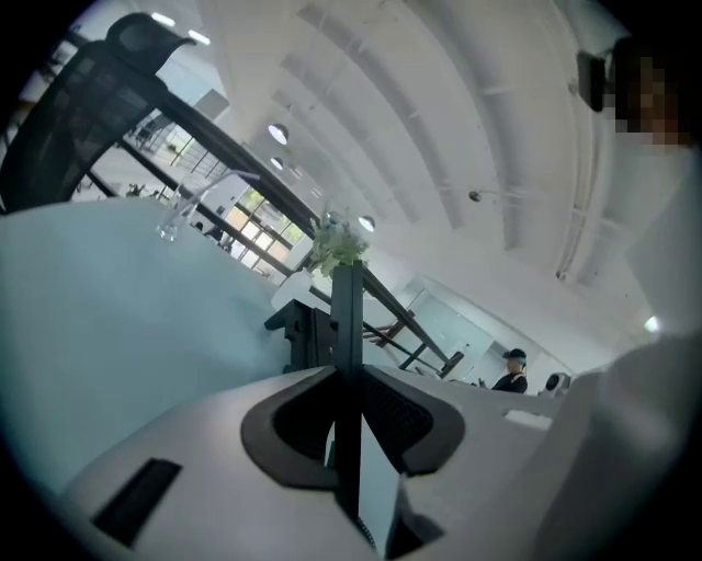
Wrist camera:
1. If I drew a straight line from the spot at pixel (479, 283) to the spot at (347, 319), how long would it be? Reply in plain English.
Estimated: 3.81 metres.
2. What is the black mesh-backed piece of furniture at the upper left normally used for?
Sitting on
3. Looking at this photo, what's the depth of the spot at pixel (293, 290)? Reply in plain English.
It's roughly 0.38 metres from the lens.
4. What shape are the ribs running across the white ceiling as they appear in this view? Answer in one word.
Curved
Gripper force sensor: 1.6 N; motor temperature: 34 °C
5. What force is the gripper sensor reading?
1.6 N
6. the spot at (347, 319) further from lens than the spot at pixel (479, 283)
No.
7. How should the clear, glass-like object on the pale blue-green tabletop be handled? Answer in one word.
Gently
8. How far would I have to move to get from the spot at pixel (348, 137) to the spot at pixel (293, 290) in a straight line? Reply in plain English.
4.70 metres
